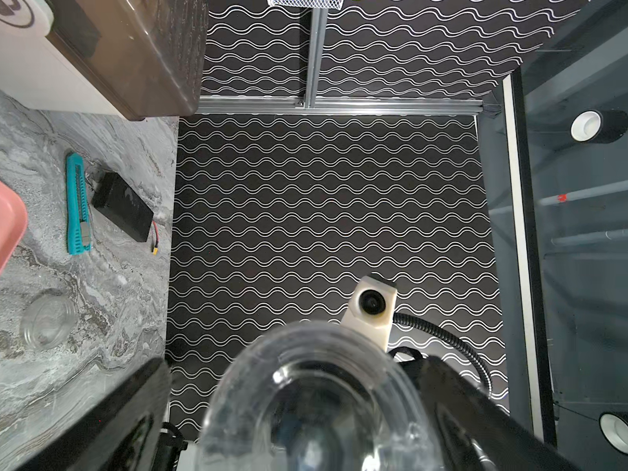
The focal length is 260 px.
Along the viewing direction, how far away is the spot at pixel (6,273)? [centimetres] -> 28.6
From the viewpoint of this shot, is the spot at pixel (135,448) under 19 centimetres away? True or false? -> True.
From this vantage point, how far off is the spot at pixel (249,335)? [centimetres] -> 75.3
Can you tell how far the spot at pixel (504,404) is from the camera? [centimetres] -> 73.3
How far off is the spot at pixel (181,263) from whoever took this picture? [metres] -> 0.745
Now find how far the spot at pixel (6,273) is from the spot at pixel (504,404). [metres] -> 1.024
